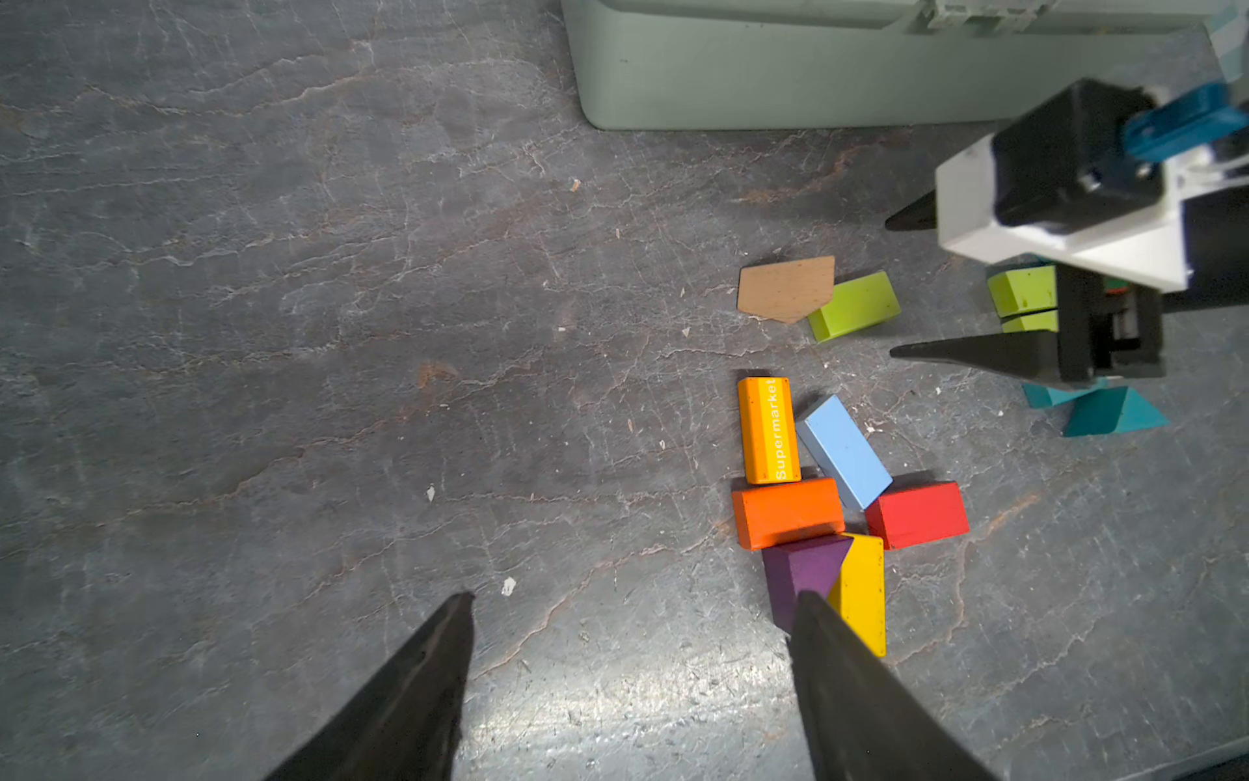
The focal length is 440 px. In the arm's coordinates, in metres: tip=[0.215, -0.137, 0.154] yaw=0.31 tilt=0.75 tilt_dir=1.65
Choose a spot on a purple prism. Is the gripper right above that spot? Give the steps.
Purple prism: at (800, 565)
Where the gripper would land: (573, 552)
Error right in the image: about 0.116 m
Error up in the image: about -0.006 m
Image right, in the arm's axes = (cos(yaw), sin(yaw)) = (cos(0.31), sin(0.31)) = (0.952, 0.305)
Image up, in the arm's axes = (-sin(yaw), cos(yaw)) = (-0.305, 0.952)
Move = error right * image right + error up * image up = 0.116 * (0.952, 0.305) + (-0.006) * (-0.305, 0.952) = (0.112, 0.030) m
New position = tip + move = (0.215, -0.137) + (0.112, 0.030) = (0.327, -0.107) m
Length of the move = sqrt(0.112^2 + 0.030^2) = 0.116 m
Lined up (within 0.02 m)? 0.116 >= 0.02, so no
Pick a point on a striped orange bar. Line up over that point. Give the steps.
Striped orange bar: at (769, 440)
Where the gripper would land: (573, 552)
Error right in the image: about 0.109 m
Error up in the image: about 0.056 m
Image right, in the arm's axes = (cos(yaw), sin(yaw)) = (cos(0.31), sin(0.31)) = (0.952, 0.305)
Image up, in the arm's axes = (-sin(yaw), cos(yaw)) = (-0.305, 0.952)
Move = error right * image right + error up * image up = 0.109 * (0.952, 0.305) + 0.056 * (-0.305, 0.952) = (0.087, 0.087) m
New position = tip + move = (0.215, -0.137) + (0.087, 0.087) = (0.302, -0.050) m
Length of the move = sqrt(0.087^2 + 0.087^2) = 0.123 m
Lined up already (within 0.02 m)? 0.123 >= 0.02, so no
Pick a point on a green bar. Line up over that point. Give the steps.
Green bar: at (865, 302)
Where the gripper would land: (573, 552)
Error right in the image: about 0.184 m
Error up in the image: about 0.143 m
Image right, in the arm's axes = (cos(yaw), sin(yaw)) = (cos(0.31), sin(0.31)) = (0.952, 0.305)
Image up, in the arm's axes = (-sin(yaw), cos(yaw)) = (-0.305, 0.952)
Move = error right * image right + error up * image up = 0.184 * (0.952, 0.305) + 0.143 * (-0.305, 0.952) = (0.132, 0.192) m
New position = tip + move = (0.215, -0.137) + (0.132, 0.192) = (0.347, 0.055) m
Length of the move = sqrt(0.132^2 + 0.192^2) = 0.233 m
Lined up already (within 0.02 m)? 0.233 >= 0.02, so no
